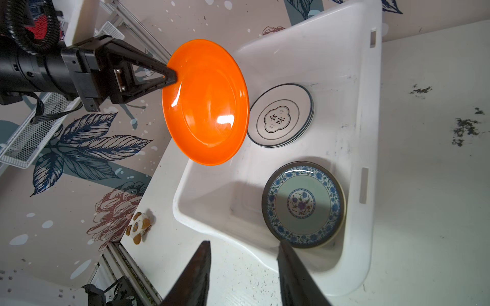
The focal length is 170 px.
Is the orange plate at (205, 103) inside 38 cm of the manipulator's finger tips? yes
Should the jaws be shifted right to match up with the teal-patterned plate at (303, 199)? yes
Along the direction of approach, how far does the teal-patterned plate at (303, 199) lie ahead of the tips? roughly 7.7 in
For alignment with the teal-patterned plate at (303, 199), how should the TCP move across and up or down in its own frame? right 4.7 in; down 5.6 in
